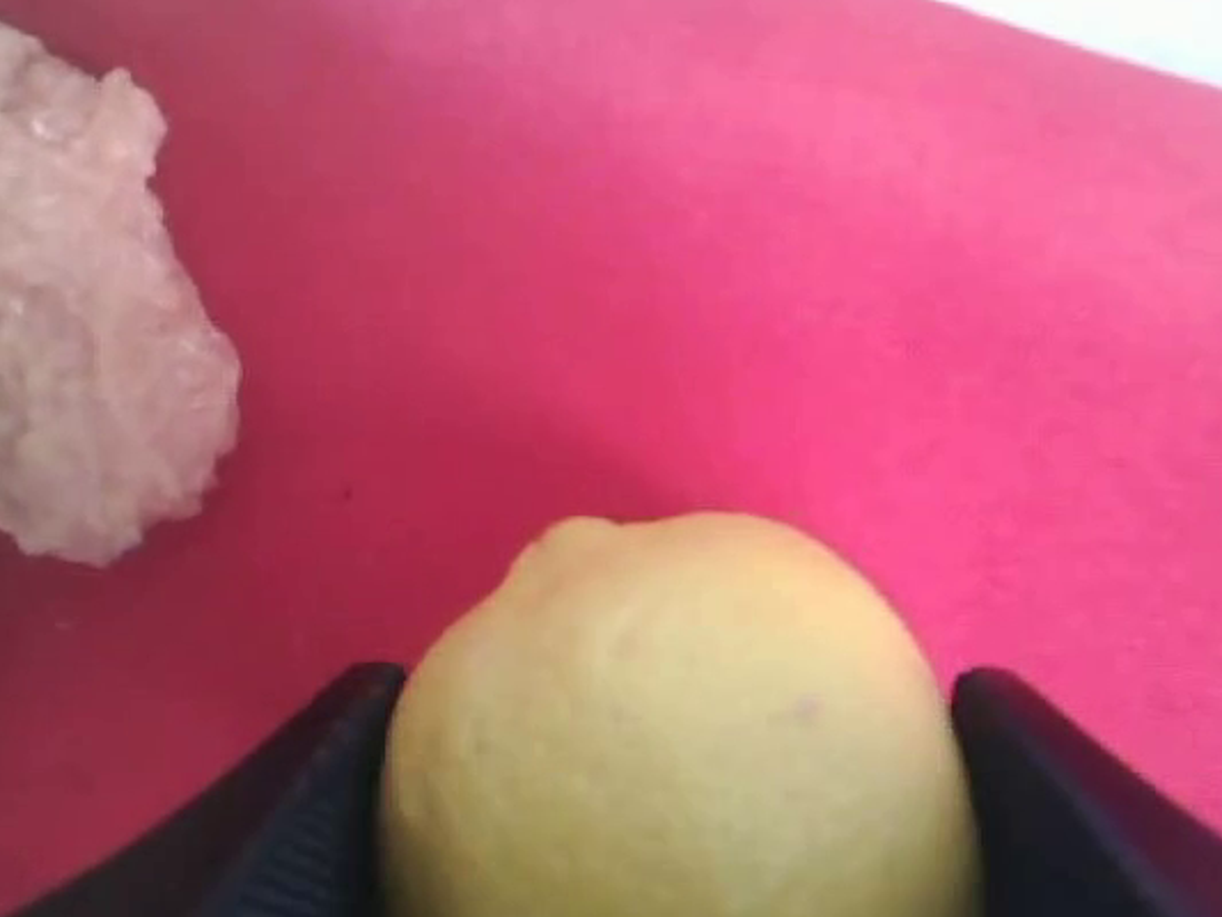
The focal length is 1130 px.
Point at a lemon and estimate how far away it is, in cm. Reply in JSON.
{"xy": [675, 798], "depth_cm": 8.6}
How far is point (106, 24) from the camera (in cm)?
13.1
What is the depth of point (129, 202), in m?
0.127
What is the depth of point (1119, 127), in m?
0.119
